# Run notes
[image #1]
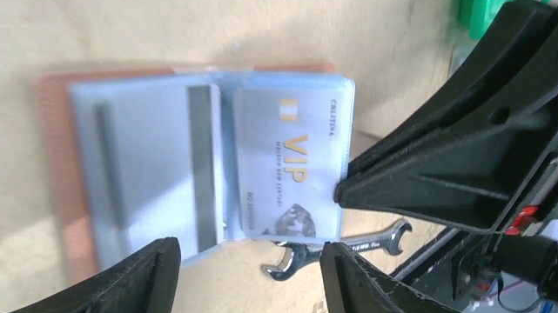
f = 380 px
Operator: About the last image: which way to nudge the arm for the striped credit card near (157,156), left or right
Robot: Left.
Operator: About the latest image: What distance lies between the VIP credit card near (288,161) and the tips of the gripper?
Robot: 59 millimeters.
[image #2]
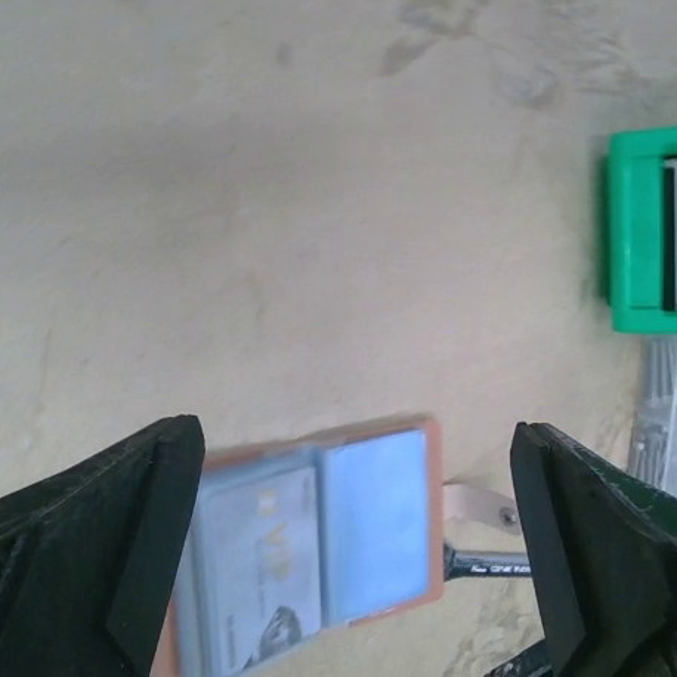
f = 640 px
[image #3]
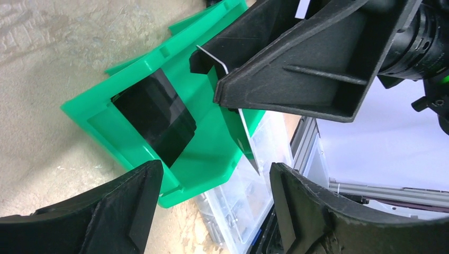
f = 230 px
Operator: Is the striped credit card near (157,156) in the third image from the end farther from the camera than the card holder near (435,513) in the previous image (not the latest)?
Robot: No.
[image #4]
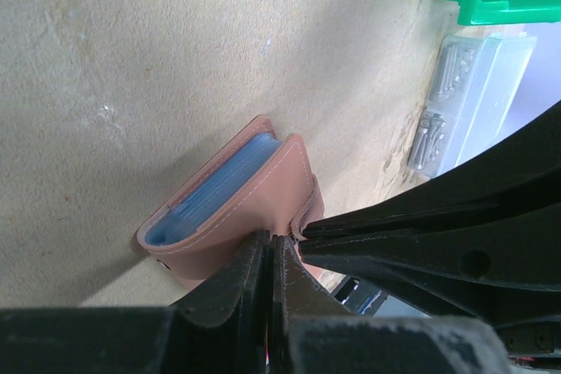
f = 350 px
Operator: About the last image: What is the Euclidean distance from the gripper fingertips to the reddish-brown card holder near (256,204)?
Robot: 20 millimeters.
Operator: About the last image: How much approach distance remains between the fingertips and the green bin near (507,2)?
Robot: 160 millimeters.
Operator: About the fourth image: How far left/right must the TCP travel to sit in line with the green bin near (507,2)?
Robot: 152 millimeters right.
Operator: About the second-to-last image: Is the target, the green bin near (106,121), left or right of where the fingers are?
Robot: Left.
